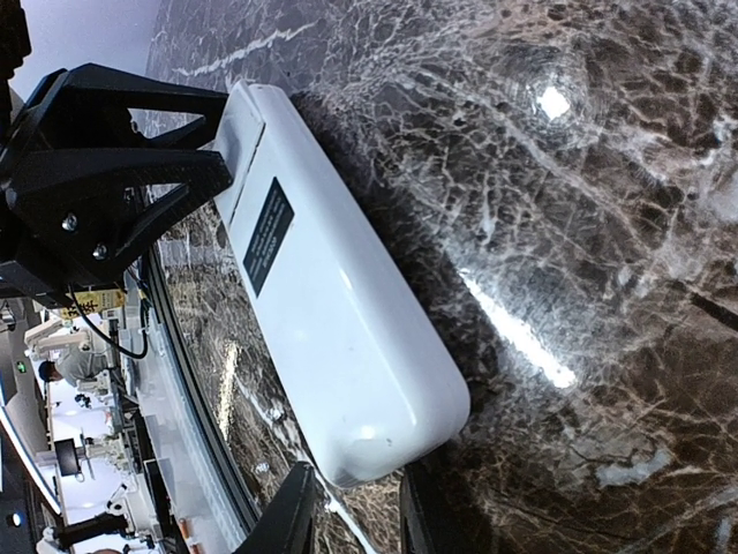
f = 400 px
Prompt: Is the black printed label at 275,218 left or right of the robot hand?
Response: left

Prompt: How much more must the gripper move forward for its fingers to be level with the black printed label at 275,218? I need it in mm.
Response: 44 mm

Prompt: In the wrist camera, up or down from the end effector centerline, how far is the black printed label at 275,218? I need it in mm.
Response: 55 mm up

